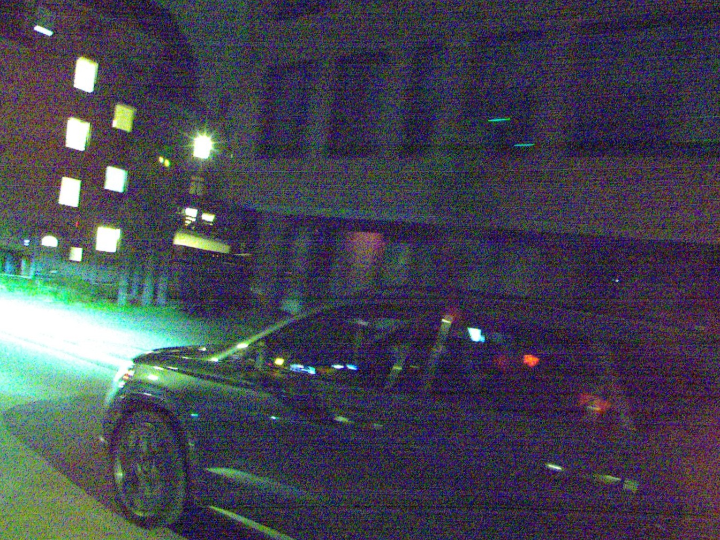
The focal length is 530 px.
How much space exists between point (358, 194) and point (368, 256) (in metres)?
2.81

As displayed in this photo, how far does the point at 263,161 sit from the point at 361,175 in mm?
3854

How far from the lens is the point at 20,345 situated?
27.7 feet

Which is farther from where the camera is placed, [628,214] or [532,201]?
[532,201]

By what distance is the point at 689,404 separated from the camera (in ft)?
6.43

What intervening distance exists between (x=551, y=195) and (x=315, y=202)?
21.6 ft

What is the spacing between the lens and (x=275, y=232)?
734 inches

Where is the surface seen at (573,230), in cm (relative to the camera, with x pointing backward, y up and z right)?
(-1262, 90, 508)

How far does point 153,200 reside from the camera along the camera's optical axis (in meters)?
15.5

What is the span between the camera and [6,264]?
21.9 metres

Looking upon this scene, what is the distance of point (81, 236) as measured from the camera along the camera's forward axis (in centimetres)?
2668

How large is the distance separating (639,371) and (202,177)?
4620cm

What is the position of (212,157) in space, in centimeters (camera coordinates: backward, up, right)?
(-4520, 912, -1248)

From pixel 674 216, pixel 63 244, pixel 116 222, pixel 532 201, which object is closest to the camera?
pixel 674 216

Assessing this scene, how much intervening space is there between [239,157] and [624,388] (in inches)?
652

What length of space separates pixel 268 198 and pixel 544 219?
8.42 m

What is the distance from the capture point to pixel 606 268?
41.8ft

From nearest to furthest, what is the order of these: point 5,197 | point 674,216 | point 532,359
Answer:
point 532,359, point 674,216, point 5,197

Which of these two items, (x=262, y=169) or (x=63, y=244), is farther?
(x=63, y=244)

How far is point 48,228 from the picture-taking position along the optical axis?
1003 inches

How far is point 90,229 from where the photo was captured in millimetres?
27008

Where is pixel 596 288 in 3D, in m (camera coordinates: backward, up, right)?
(-12.83, -0.43, 5.75)

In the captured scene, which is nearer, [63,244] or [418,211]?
[418,211]
